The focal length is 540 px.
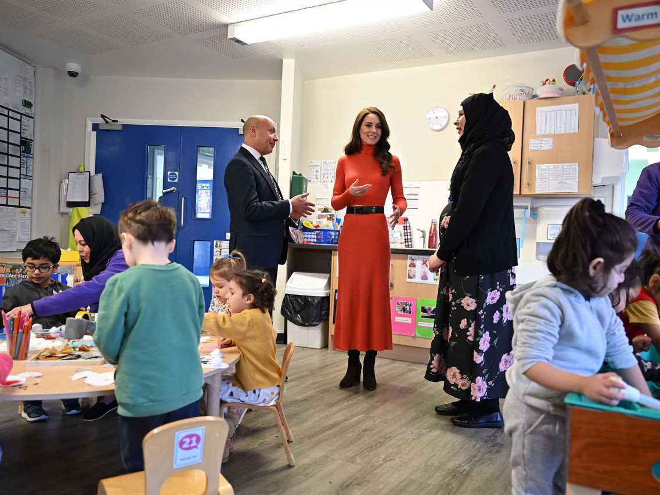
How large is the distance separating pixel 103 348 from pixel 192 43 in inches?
152

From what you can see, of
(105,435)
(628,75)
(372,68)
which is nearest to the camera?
(628,75)

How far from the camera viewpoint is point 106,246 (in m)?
2.60

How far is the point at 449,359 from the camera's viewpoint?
2.62m

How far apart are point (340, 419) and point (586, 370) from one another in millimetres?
1715

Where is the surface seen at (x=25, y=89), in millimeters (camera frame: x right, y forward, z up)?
(-2892, 5158, 1502)

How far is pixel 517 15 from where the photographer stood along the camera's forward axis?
376 cm

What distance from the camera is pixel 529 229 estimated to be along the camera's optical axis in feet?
14.4

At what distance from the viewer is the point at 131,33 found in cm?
452

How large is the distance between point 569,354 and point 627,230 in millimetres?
303

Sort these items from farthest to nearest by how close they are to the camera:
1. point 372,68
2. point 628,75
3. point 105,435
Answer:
point 372,68
point 105,435
point 628,75

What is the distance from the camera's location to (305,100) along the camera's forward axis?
5.36 meters

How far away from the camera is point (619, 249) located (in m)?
1.16

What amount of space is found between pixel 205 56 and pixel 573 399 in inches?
188

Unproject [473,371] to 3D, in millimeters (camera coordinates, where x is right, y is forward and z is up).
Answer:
(681, 2537, -590)

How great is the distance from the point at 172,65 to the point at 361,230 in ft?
10.3

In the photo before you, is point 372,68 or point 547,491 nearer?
point 547,491

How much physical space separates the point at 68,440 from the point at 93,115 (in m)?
4.20

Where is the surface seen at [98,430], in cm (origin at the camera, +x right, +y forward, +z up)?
(-108, 252, -86)

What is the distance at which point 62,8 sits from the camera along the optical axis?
13.3 feet

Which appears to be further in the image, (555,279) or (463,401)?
(463,401)

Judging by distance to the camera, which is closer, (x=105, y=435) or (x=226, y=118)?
(x=105, y=435)

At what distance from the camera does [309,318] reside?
15.1 feet
